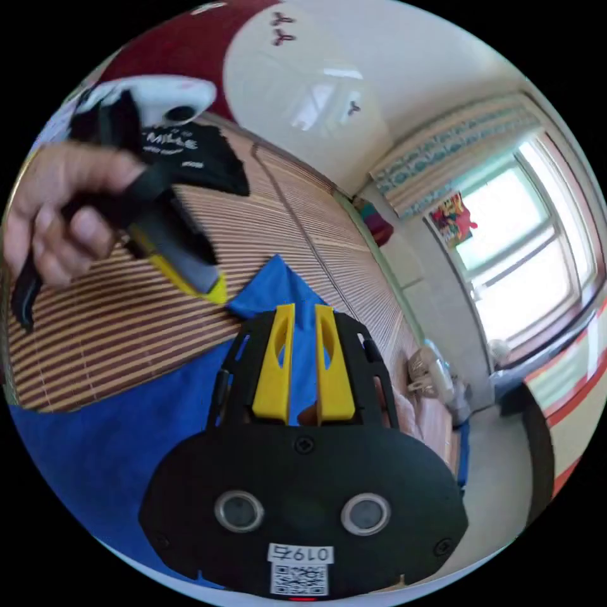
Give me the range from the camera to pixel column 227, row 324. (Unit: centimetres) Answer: 30.8 centimetres
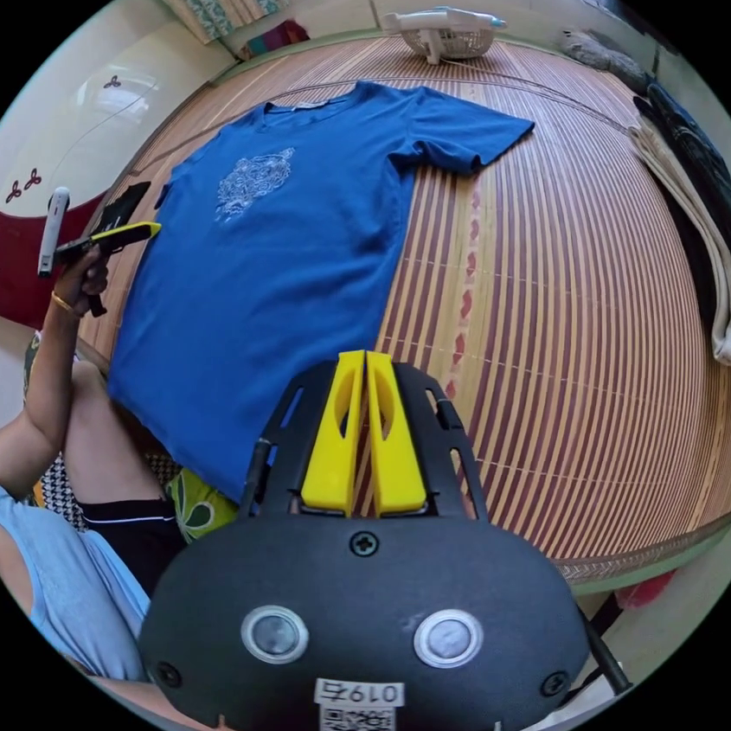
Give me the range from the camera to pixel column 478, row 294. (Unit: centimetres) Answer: 25.7 centimetres
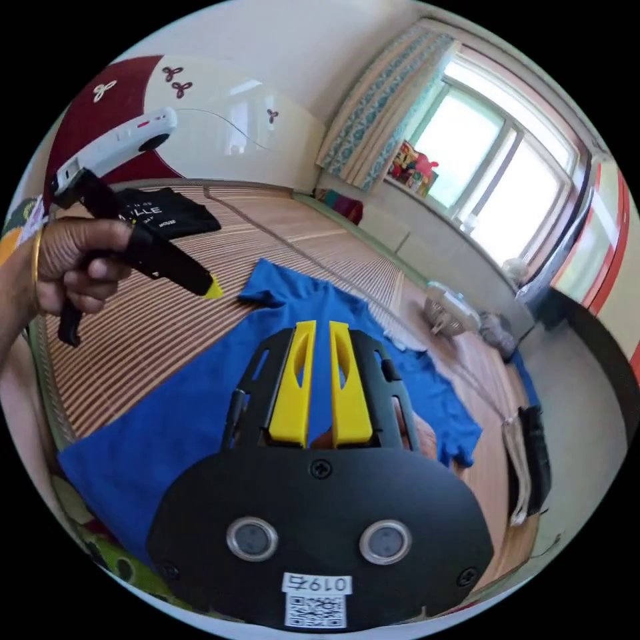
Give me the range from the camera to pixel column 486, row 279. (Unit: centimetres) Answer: 160.4 centimetres
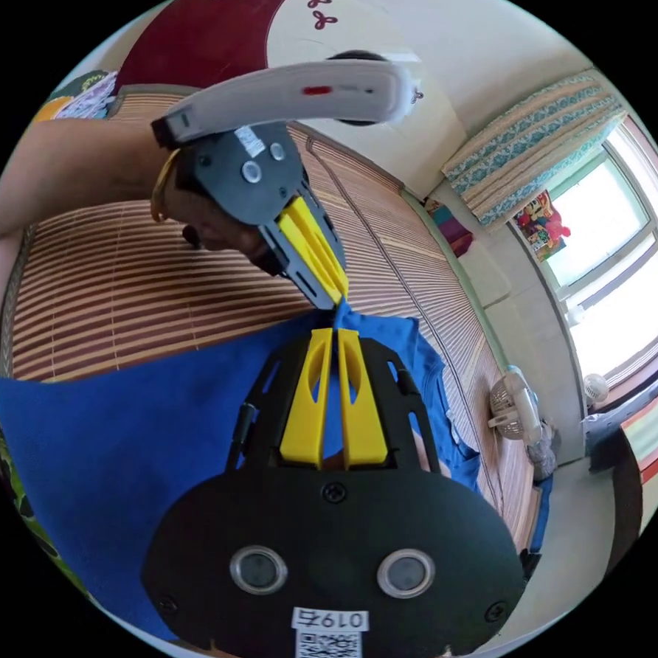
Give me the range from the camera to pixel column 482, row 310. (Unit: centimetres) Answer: 150.2 centimetres
